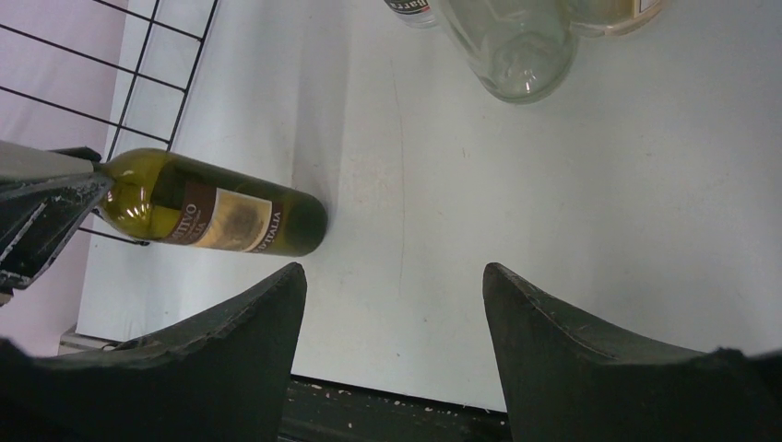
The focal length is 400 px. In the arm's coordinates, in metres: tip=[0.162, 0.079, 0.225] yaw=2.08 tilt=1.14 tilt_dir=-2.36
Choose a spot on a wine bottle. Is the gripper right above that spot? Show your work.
Wine bottle: at (177, 202)
Going straight down, the gripper lands at: (529, 282)
Gap right in the picture: about -0.209 m
Gap up in the picture: about 0.061 m
Picture right, in the arm's axes = (cos(yaw), sin(yaw)) = (cos(2.08), sin(2.08)) = (-0.487, 0.873)
Picture up, in the arm's axes = (-sin(yaw), cos(yaw)) = (-0.873, -0.487)
Move = gap right * picture right + gap up * picture up = -0.209 * (-0.487, 0.873) + 0.061 * (-0.873, -0.487) = (0.049, -0.212) m
Goal = tip + move = (0.162, 0.079) + (0.049, -0.212) = (0.211, -0.133) m
Distance to move = sqrt(0.049^2 + (-0.212)^2) = 0.218 m
Lined up (within 0.02 m)? 0.218 >= 0.02, so no
